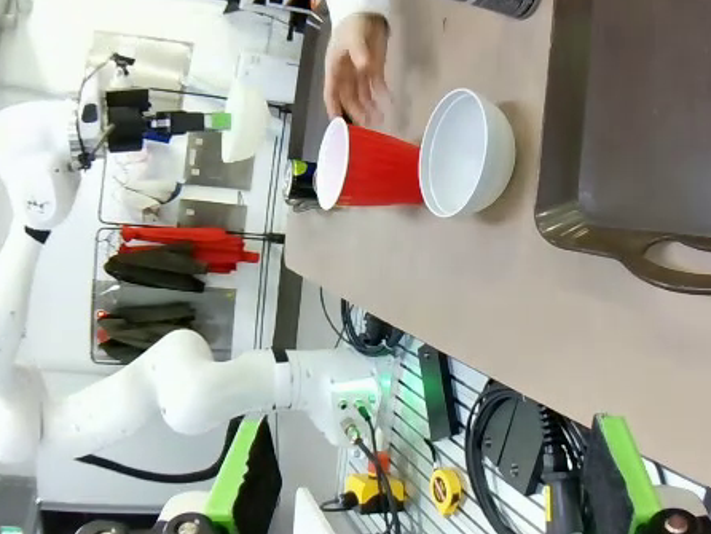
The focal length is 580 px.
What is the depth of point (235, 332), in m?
4.301
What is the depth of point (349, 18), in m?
0.621
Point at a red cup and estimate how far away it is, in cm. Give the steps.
Pixel: (369, 166)
Edges: (364, 128), (369, 204)
Apparent size = √((369 - 364)² + (204 - 128)²) = 76 px
Physical size ≈ 7.8 cm
Depth = focal length × physical size / apparent size = 580 × 7.8 / 76 = 59.5 cm
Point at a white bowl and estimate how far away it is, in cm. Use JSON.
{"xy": [459, 129], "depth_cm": 53.2}
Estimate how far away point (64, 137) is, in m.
0.651
